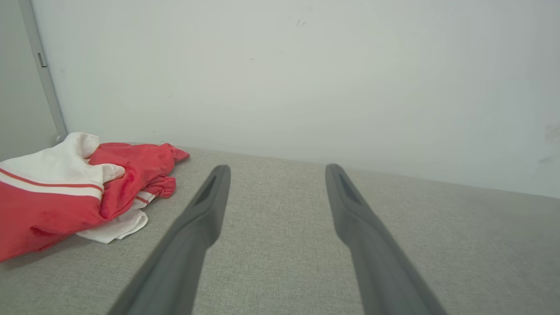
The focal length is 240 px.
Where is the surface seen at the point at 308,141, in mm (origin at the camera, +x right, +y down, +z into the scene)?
(80, -45, 675)

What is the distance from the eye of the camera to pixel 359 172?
1.554ft

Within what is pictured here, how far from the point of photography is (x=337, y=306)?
0.22 meters

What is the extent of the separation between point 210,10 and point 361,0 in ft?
1.12

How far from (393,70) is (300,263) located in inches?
20.33

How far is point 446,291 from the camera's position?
9.64 inches

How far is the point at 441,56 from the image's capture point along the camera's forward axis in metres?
0.55

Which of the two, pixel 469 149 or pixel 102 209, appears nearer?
pixel 102 209

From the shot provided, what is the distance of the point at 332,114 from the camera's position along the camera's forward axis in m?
0.63

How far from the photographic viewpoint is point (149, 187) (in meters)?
0.31

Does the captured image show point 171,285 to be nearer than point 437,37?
Yes

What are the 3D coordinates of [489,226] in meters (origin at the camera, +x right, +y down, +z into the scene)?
(0.322, 0.106, 0.350)

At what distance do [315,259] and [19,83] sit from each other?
0.80 meters

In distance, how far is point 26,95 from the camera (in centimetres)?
58.8

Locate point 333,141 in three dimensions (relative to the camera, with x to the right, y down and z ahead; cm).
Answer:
(15.0, -4.5, 66.8)

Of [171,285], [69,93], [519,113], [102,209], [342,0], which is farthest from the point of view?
[69,93]

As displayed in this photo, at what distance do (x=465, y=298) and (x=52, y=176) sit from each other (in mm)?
473

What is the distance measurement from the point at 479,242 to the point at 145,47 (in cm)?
77.6

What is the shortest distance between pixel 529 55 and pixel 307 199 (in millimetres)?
654

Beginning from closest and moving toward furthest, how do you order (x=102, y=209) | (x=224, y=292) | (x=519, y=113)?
(x=224, y=292) → (x=102, y=209) → (x=519, y=113)

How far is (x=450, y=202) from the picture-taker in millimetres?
402

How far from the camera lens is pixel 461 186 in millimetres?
468

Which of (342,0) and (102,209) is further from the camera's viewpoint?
(342,0)
